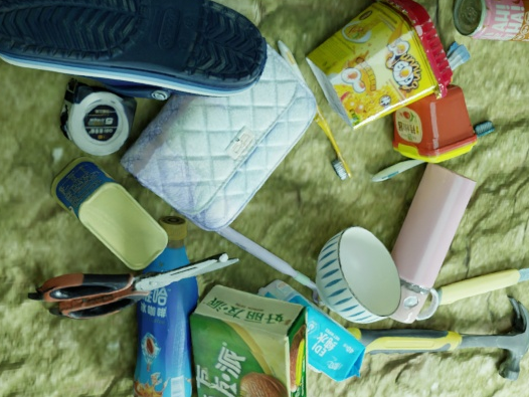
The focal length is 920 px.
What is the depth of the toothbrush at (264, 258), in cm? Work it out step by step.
Edge pixels: (222, 228), (322, 296)
True size across the line of sight ≈ 14.1 cm
Apparent size = √((322 − 222)² + (296 − 228)²) = 121 px
Depth = focal length × true size ÷ apparent size = 920 × 14.1 ÷ 121 = 107.2 cm
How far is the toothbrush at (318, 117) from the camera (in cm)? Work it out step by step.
Edge pixels: (278, 40), (346, 178)
True size across the line of sight ≈ 17.3 cm
Apparent size = √((346 − 278)² + (178 − 40)²) = 154 px
Depth = focal length × true size ÷ apparent size = 920 × 17.3 ÷ 154 = 103.4 cm
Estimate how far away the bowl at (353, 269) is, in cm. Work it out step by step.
Edge pixels: (358, 226), (358, 323)
True size across the line of sight ≈ 11.6 cm
Apparent size = 323 − 226 = 97 px
Depth = focal length × true size ÷ apparent size = 920 × 11.6 ÷ 97 = 110.0 cm
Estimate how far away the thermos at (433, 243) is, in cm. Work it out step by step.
Edge pixels: (450, 170), (398, 322)
True size across the line of sight ≈ 20.3 cm
Apparent size = √((450 − 398)² + (322 − 170)²) = 161 px
Depth = focal length × true size ÷ apparent size = 920 × 20.3 ÷ 161 = 116.0 cm
